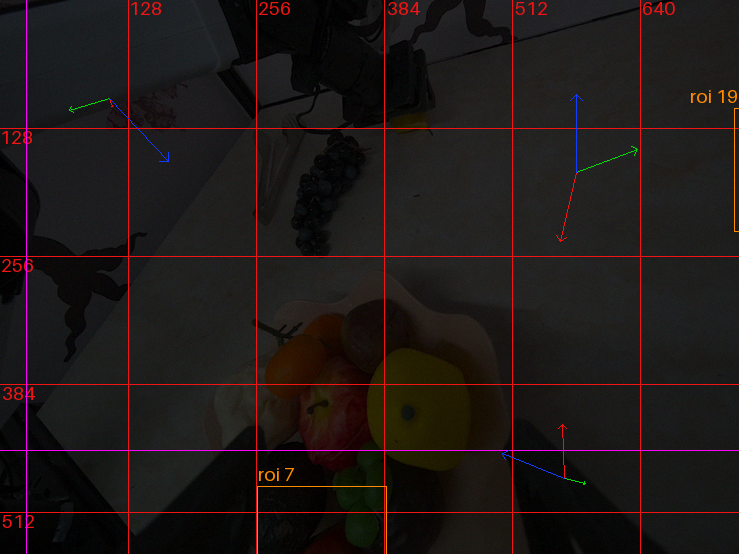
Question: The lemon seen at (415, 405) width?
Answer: Best guess: 5.8 cm.

